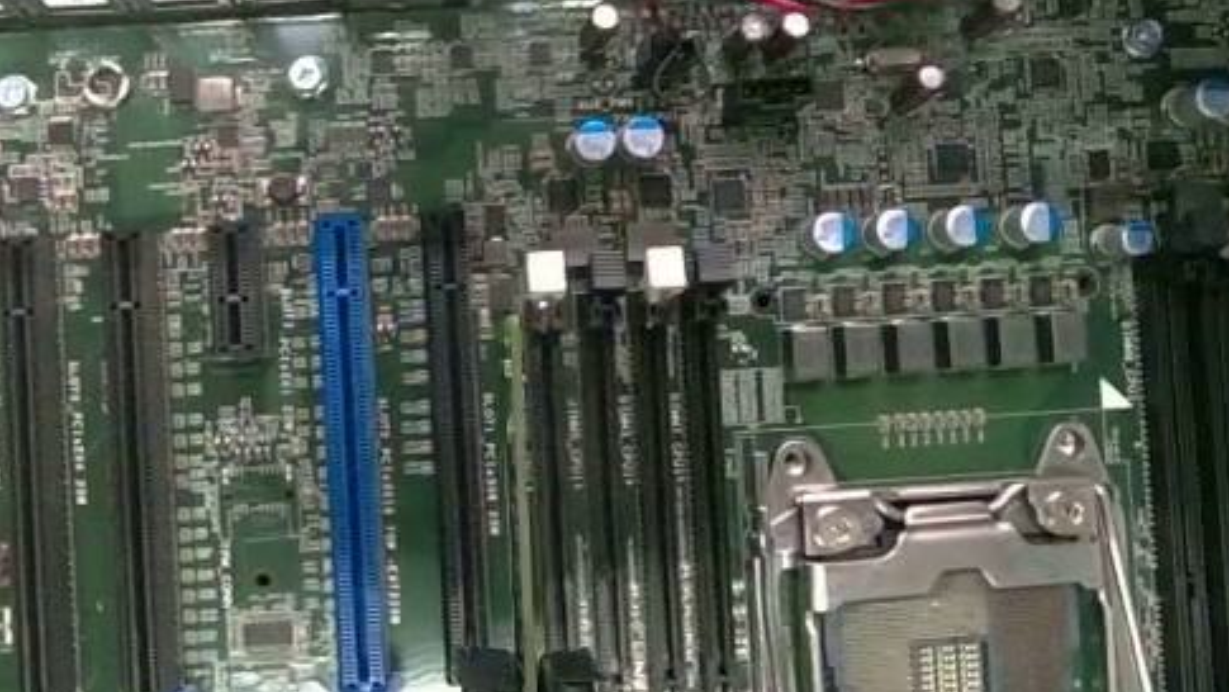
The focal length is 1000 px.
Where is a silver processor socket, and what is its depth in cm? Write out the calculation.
Pixel: (948, 642)
Opposite edges: (765, 674), (1142, 654)
Span in pixels = √((1142 - 765)² + (674 - 654)²) = 378 px
Real span ≈ 7.6 cm
Distance = focal length × real span / span in pixels = 1000 × 7.6 / 378 = 20.1 cm
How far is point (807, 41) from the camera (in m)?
0.201
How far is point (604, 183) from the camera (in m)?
0.200
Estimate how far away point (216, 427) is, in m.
0.196
